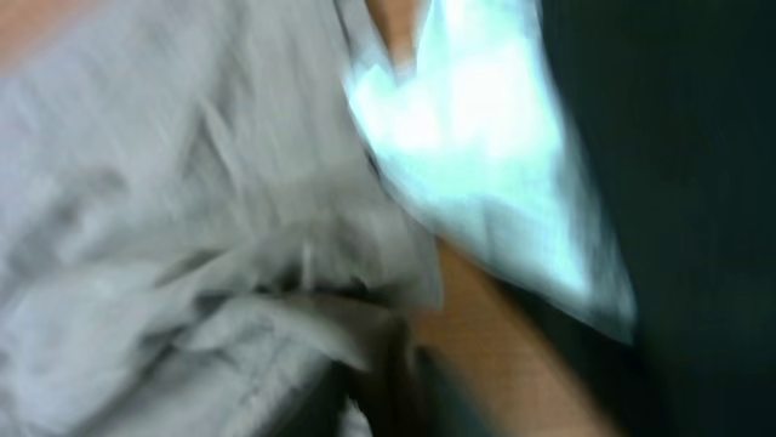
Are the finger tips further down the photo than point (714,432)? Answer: No.
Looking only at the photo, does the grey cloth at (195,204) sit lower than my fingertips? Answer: No.
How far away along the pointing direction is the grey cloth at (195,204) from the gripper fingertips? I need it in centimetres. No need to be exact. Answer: Something like 10 cm.
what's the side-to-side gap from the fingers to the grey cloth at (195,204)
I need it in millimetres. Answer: My estimate is 93 mm left.
